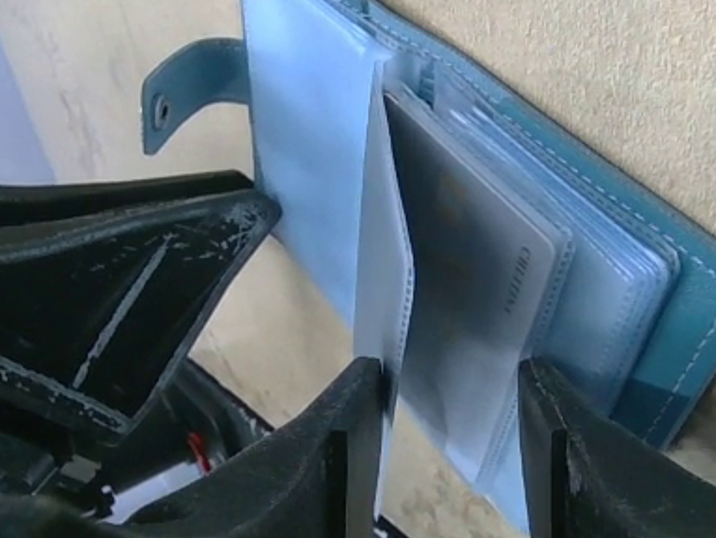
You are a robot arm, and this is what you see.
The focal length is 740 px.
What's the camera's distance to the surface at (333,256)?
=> 8.4in
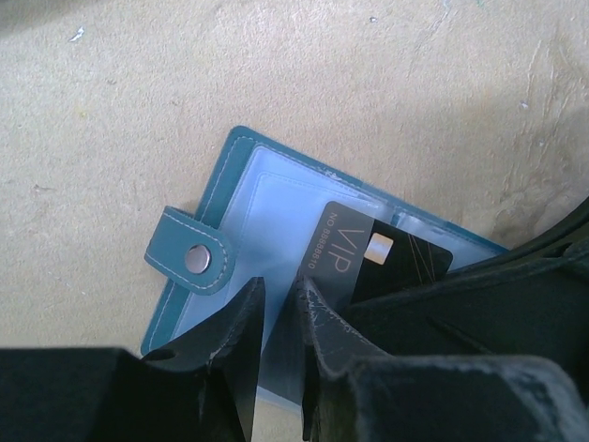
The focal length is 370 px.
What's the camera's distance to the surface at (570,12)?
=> 6.4in
